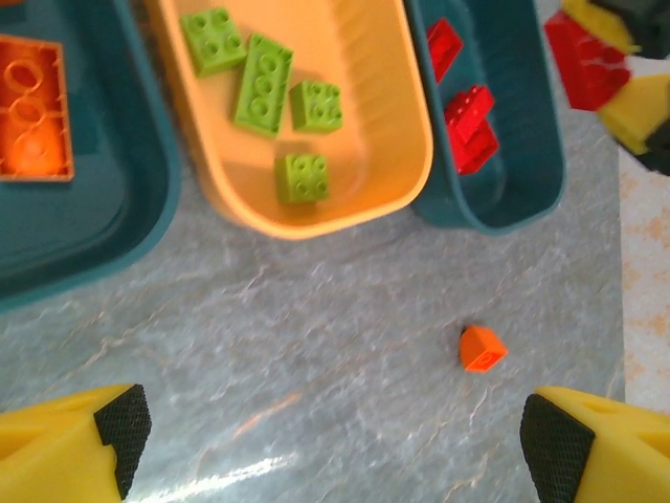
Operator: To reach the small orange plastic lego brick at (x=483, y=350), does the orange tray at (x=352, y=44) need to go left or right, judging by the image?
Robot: right
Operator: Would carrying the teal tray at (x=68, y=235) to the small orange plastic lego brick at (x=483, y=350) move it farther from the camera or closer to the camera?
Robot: farther
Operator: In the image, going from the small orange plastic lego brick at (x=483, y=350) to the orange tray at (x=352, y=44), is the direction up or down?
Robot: up
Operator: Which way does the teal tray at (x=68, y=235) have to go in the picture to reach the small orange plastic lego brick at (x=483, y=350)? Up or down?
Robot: down
